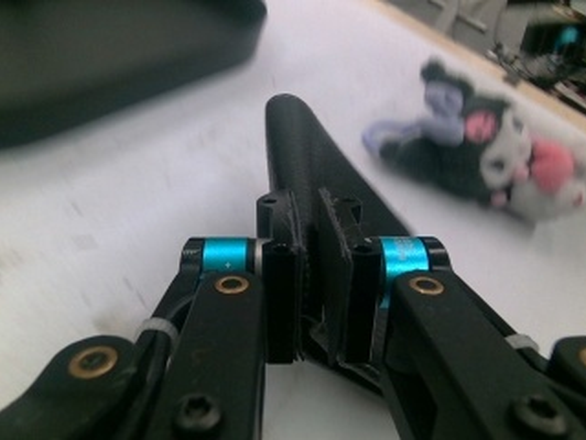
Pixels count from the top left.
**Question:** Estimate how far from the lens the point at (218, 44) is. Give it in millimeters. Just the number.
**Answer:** 258

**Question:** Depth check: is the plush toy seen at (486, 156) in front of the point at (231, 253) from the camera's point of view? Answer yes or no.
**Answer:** no

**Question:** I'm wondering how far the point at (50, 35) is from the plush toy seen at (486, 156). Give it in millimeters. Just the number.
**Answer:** 288

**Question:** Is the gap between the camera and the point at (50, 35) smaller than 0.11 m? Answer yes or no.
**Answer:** no

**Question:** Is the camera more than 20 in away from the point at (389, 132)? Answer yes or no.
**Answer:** no

